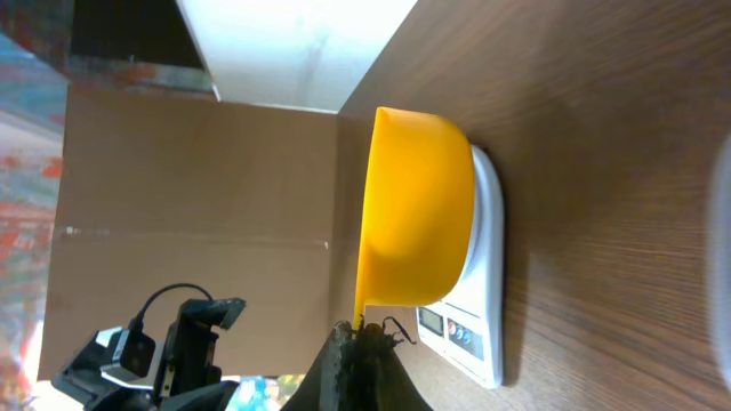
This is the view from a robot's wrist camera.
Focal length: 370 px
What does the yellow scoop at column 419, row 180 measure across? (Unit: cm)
2.9 centimetres
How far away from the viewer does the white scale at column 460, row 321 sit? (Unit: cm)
34.8 centimetres
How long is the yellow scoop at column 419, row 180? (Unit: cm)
5.6 centimetres
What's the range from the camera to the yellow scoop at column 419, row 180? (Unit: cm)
9.7 centimetres
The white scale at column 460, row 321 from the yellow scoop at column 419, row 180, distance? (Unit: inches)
11.3 inches
